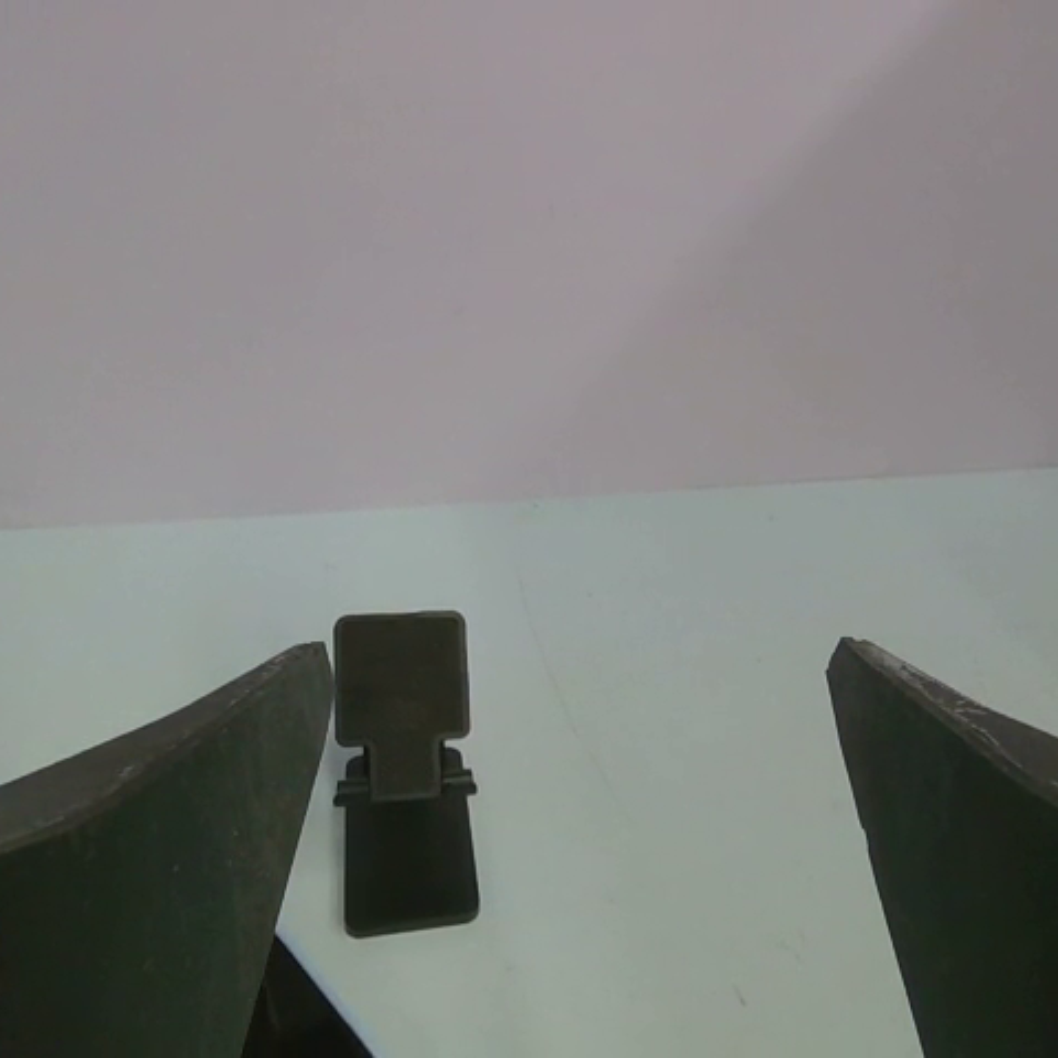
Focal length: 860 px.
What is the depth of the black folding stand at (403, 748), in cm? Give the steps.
Physical size ≈ 16.1 cm
Opposite edges: (399, 616), (410, 929)
Size in the image = √((410 - 399)² + (929 - 616)²) = 313 px
Depth = focal length · physical size / size in the image = 860 · 16.1 / 313 = 44.2 cm
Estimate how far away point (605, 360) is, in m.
0.717
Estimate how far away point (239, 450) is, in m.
0.680
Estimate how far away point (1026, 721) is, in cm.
61.1
